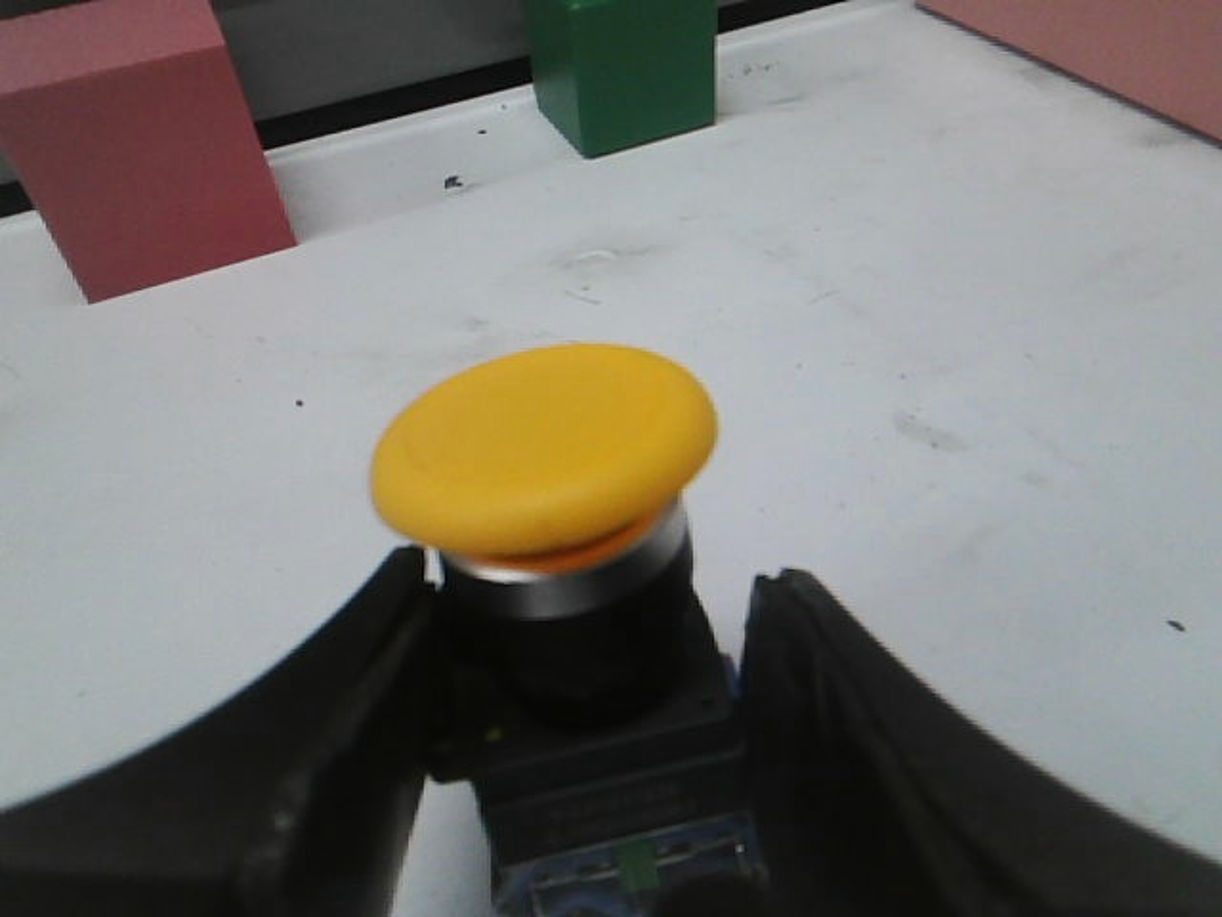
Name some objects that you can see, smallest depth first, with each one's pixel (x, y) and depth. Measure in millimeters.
1. green block: [636, 860]; 114 mm
2. red block: [126, 125]; 242 mm
3. green block: [610, 75]; 292 mm

